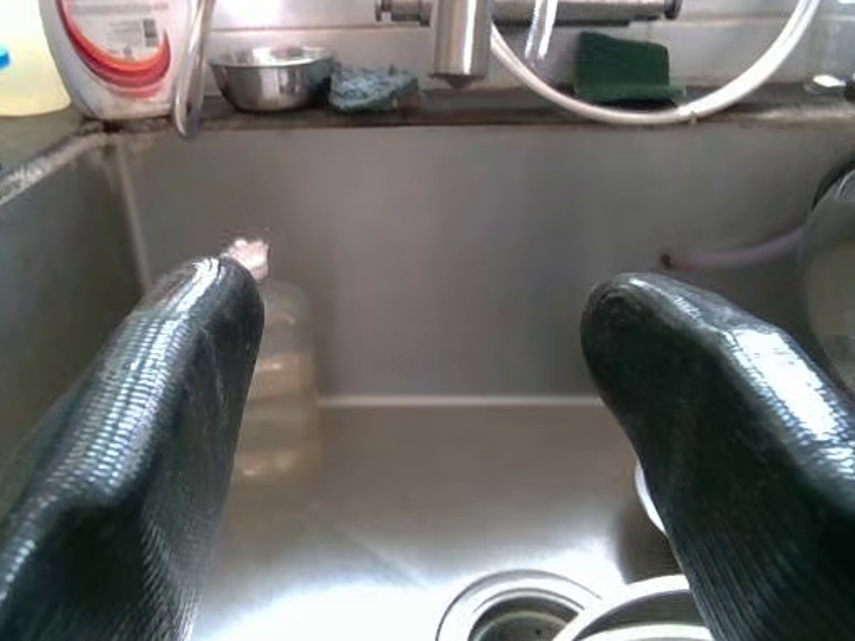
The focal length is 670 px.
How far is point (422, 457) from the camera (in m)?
0.472
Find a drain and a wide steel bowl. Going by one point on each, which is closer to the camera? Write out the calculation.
Drain: at (511, 613), depth: about 36.6 cm
Wide steel bowl: at (263, 79), depth: about 43.2 cm
Compare the depths: 36.6 < 43.2
Closer to the camera: drain
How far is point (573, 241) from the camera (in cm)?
46.6
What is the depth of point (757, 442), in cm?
6.3
